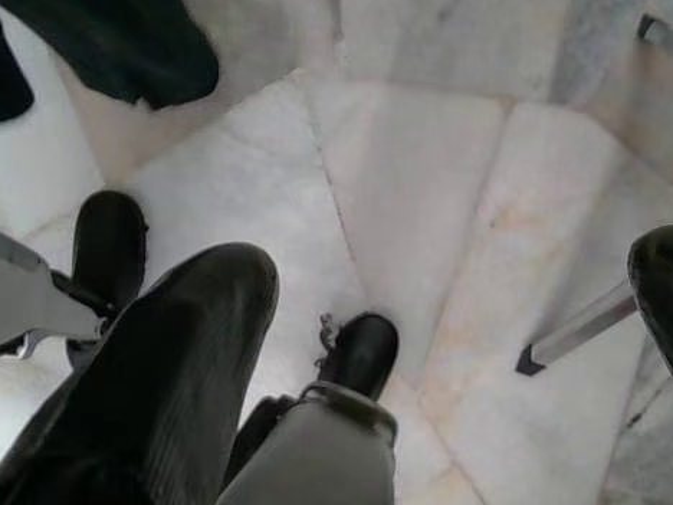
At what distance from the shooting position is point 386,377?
2.072ft

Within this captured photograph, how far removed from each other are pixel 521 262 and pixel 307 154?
27.1 cm

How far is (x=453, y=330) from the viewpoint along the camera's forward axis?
25.77 inches

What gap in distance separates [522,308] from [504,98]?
0.783 feet

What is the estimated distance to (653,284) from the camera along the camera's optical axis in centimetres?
9.0

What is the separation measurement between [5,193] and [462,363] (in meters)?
0.535

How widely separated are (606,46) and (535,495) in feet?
1.729

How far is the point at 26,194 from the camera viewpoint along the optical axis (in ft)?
2.128

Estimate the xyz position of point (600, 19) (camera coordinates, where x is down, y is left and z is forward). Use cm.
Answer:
(-26.0, -29.5, 63.0)

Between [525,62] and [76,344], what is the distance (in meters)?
0.570

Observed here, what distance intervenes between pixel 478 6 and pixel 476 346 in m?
0.379

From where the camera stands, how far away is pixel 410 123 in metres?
0.640

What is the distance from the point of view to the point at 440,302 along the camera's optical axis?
65.3 centimetres

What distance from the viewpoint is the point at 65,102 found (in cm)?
64.0

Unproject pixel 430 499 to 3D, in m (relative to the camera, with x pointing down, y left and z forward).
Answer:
(0.292, -0.111, 0.666)

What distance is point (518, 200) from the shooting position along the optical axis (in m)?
0.645

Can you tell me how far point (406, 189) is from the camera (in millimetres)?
645

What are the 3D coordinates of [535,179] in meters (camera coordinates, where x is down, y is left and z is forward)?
(-0.083, -0.227, 0.643)
